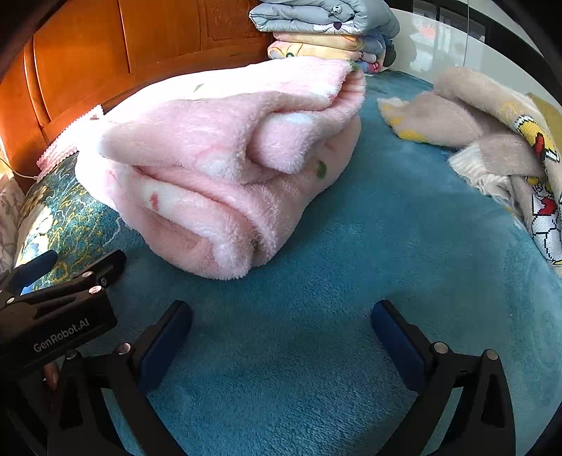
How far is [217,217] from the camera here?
0.086 m

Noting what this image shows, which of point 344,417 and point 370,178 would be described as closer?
point 344,417

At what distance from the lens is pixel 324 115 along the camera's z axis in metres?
0.091

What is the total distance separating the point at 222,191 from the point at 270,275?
52 mm

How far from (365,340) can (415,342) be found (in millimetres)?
30

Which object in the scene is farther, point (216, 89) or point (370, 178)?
point (370, 178)

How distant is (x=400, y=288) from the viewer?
10.8 cm

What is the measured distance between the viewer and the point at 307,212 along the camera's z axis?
0.145 metres

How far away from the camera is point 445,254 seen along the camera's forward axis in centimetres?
12.1

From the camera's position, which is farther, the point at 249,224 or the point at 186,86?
the point at 186,86

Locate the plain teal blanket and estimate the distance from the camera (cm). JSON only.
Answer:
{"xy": [351, 280], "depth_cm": 11.2}

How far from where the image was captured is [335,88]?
100 mm

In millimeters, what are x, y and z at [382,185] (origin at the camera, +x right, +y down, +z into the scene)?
(88, -48, 166)

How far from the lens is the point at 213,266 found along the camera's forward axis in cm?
9.8

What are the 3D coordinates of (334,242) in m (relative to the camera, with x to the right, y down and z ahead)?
(0.033, 0.000, 0.129)

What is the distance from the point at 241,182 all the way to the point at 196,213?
0.024m

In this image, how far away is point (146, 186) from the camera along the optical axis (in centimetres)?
9.5

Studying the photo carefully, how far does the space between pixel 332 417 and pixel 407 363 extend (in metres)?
0.040
